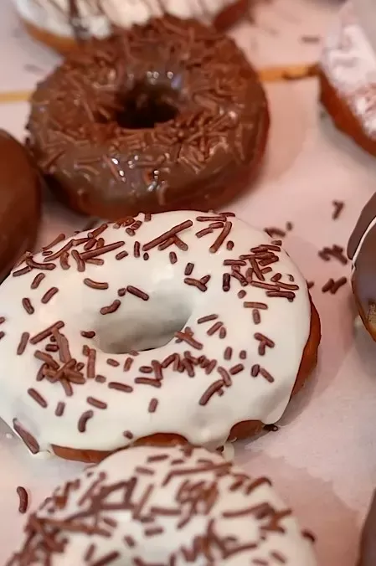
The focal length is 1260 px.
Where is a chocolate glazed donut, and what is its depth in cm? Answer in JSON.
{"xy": [150, 121], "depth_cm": 48.8}
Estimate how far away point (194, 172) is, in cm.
44.0
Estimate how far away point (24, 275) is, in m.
0.400
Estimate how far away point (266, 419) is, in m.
0.386
